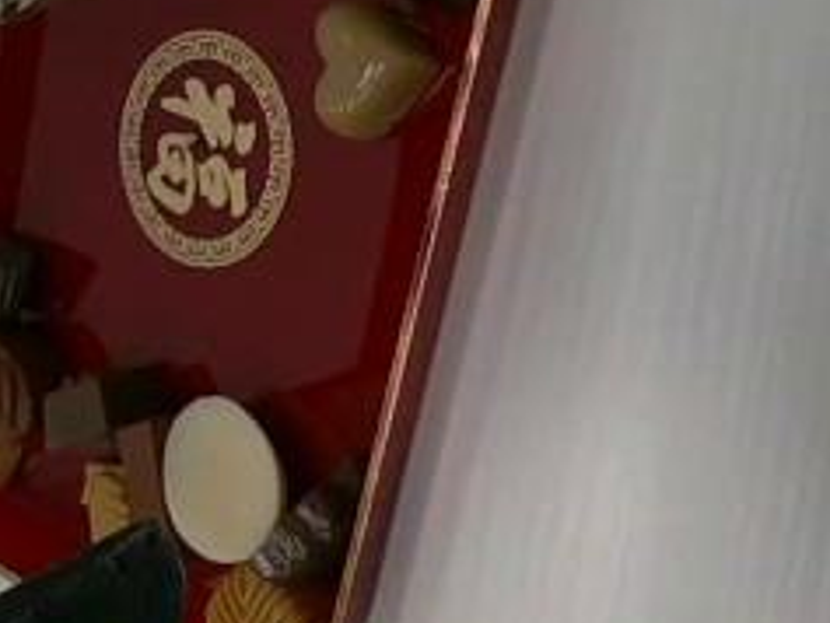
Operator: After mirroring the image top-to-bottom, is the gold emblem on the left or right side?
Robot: Left
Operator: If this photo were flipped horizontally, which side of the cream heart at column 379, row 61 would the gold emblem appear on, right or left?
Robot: Right
